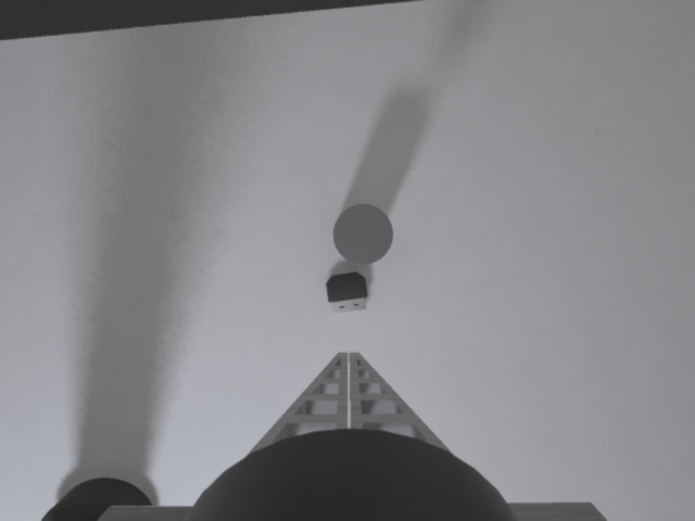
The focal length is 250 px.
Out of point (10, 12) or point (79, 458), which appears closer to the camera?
point (79, 458)

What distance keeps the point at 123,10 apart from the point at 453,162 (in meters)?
1.313

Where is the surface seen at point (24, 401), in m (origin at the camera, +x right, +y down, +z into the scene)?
(-0.289, 0.126, 0.224)

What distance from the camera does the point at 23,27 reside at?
84.3cm

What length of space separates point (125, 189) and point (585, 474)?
525 millimetres

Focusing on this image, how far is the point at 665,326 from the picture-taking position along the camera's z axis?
25.0 cm

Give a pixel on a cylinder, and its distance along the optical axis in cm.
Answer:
(363,234), 16.5 cm

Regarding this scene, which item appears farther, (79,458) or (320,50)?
(79,458)

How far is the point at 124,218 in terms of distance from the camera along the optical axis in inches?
8.38

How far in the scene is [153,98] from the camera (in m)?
0.205

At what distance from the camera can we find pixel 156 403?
9.08 inches

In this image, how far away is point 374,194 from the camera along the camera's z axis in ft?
0.728

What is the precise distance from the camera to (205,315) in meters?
0.225

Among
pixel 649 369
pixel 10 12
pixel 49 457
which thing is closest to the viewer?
pixel 49 457

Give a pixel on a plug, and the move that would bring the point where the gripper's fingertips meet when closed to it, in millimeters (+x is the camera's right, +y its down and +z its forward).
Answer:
(346, 292), offset (-1, -20, 95)

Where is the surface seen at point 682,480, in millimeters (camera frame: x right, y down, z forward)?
(362, 237, 270)

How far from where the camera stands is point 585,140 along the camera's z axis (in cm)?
22.7

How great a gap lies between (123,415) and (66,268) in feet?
0.461

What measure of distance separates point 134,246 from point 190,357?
0.109m
